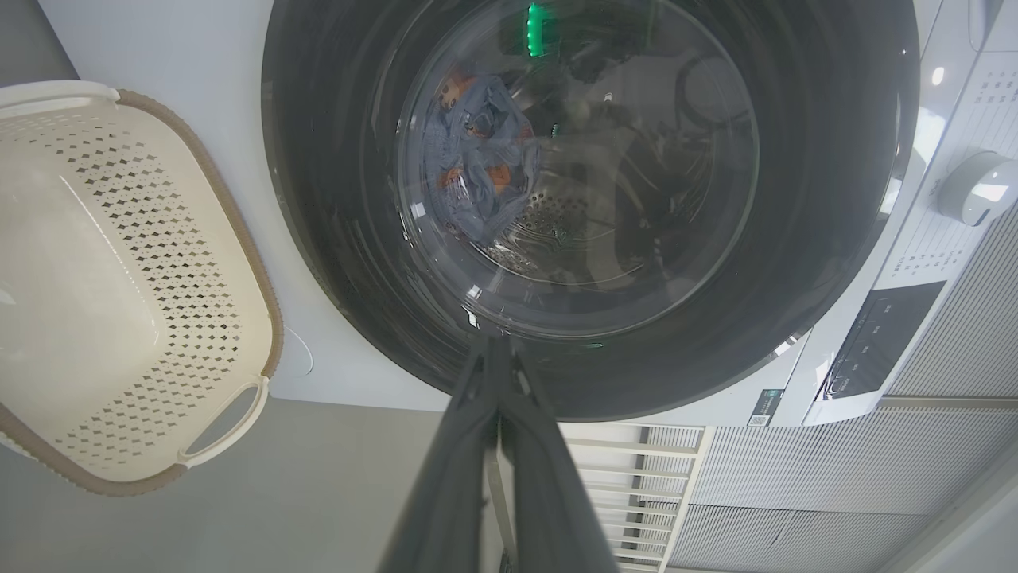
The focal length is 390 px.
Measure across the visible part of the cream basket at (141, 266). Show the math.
Physical span ≈ 30.3 cm
Edges: (141, 95), (141, 493)
Span in the image = 493 - 95 = 398 px
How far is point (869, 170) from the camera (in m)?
0.26
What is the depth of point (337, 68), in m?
0.26
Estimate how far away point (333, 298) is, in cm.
36.8
